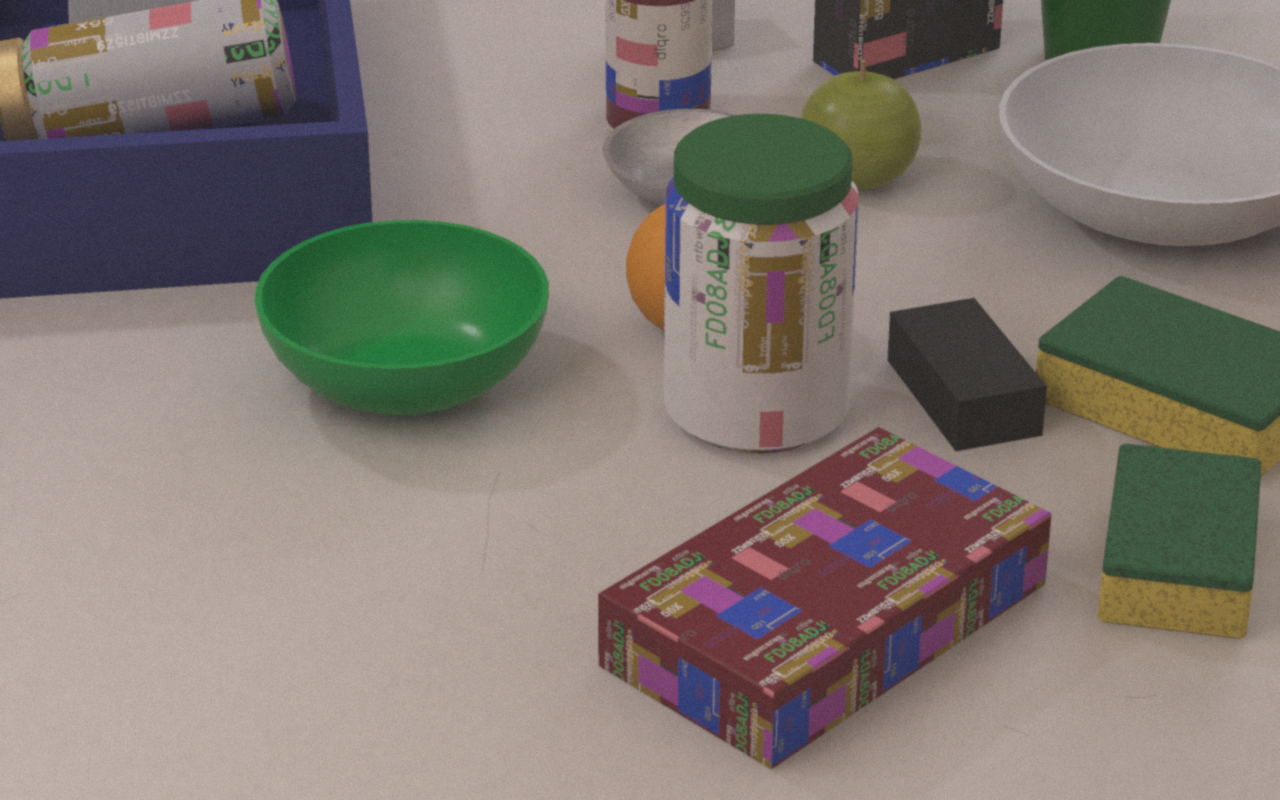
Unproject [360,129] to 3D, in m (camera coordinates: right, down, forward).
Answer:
(-0.128, -0.124, 1.416)

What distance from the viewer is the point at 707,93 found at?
1573 millimetres

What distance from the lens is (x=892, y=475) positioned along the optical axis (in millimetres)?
1247

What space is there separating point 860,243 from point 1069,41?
0.21 metres

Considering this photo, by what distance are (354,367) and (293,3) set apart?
1.454ft

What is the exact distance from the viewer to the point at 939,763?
114.9 centimetres

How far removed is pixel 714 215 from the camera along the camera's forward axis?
4.158 ft

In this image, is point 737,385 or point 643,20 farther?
point 643,20

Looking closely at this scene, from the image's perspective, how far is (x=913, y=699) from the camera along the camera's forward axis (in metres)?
1.18

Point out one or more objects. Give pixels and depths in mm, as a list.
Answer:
- box (822, 594): 1178 mm

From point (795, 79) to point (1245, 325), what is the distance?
35.6 centimetres

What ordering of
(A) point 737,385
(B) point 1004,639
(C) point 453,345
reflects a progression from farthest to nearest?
(C) point 453,345 > (A) point 737,385 > (B) point 1004,639

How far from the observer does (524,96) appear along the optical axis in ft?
5.28

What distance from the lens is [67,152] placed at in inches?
55.09

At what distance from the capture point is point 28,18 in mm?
1672

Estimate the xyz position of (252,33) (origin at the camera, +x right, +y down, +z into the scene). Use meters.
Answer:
(-0.182, -0.172, 1.454)

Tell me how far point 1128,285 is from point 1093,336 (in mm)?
49

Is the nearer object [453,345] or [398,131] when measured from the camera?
[453,345]
